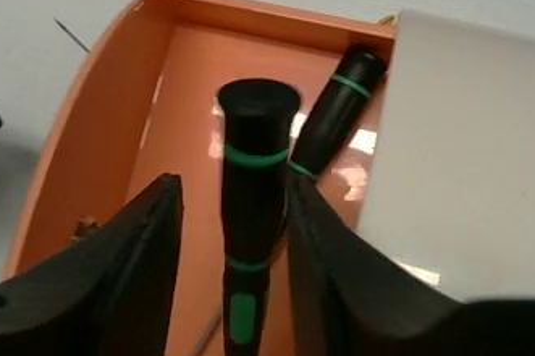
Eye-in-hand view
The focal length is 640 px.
1. How much space is there between your fingertips and the small screwdriver at (x=257, y=105)? (Unit: inches) Answer in a sentence.
The gap is 1.1 in.
